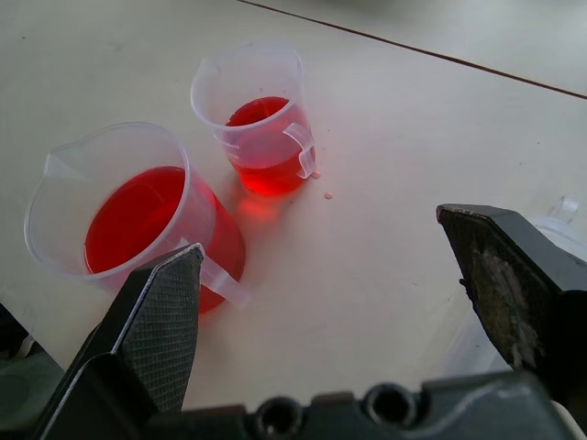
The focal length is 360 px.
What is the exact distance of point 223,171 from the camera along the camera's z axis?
294 millimetres

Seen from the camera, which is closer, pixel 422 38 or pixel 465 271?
pixel 465 271

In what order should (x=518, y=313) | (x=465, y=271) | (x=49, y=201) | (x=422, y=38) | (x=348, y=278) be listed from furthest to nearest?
(x=422, y=38)
(x=348, y=278)
(x=49, y=201)
(x=465, y=271)
(x=518, y=313)

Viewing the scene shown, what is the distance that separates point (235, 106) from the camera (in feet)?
0.84

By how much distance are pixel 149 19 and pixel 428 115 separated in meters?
0.33

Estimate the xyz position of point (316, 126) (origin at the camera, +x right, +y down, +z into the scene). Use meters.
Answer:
(0.022, -0.076, 0.300)

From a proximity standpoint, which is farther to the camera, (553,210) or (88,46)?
(88,46)

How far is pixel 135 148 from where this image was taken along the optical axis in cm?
22.5

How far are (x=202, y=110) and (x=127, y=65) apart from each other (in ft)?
0.70

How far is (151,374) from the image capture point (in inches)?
2.63

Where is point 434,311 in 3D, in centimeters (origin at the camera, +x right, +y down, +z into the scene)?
(9.0, 5.7, 22.5)

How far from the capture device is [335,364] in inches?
8.60

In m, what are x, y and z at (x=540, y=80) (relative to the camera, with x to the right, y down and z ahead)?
(0.207, -0.115, 0.296)

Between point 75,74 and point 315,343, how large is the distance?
1.231ft

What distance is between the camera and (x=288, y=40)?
0.35 meters

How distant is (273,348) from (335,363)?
39 millimetres

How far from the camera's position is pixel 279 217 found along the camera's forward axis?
268 millimetres

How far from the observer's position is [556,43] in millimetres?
313

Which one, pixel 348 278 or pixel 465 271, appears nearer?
pixel 465 271

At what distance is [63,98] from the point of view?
14.60 inches

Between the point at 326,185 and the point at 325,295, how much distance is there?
3.32 inches

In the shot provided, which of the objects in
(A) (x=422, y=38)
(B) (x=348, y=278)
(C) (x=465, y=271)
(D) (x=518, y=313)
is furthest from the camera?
(A) (x=422, y=38)

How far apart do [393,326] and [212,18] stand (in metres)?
0.36
